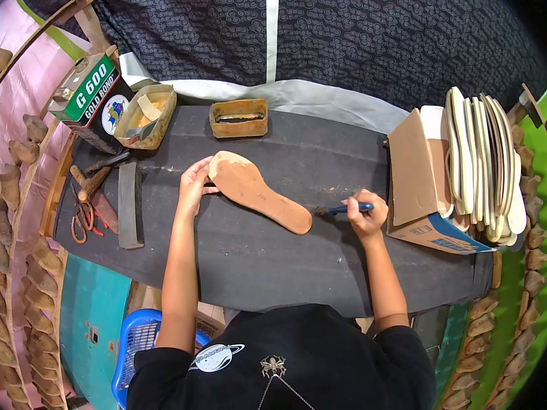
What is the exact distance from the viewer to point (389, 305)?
0.32m

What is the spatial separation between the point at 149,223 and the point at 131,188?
9.1cm

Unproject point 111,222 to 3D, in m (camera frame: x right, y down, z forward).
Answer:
(-0.371, 0.041, 0.382)

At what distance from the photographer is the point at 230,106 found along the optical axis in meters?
0.45

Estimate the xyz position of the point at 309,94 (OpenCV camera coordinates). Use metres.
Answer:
(0.133, -0.385, 0.660)

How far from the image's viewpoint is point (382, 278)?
0.33 meters

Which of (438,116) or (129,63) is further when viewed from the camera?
(129,63)

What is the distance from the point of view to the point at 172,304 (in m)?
0.31

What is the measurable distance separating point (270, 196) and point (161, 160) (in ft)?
1.01

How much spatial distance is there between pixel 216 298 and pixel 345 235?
29.4cm

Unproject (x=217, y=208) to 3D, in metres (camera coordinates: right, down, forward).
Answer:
(-0.116, 0.006, 0.423)

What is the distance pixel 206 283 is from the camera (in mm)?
380

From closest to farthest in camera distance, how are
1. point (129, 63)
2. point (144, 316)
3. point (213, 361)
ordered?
point (213, 361), point (129, 63), point (144, 316)

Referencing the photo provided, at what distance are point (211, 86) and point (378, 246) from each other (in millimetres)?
657

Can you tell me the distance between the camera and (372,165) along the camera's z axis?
0.50 meters

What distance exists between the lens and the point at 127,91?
15.18 inches

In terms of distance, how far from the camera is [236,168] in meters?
0.41

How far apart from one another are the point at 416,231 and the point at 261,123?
38.9 cm

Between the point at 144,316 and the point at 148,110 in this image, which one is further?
the point at 144,316

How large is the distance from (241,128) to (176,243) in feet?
0.88

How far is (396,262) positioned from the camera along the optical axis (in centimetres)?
41.7

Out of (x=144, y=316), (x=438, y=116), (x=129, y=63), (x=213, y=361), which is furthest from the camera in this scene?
(x=144, y=316)

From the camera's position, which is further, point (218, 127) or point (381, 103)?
point (381, 103)
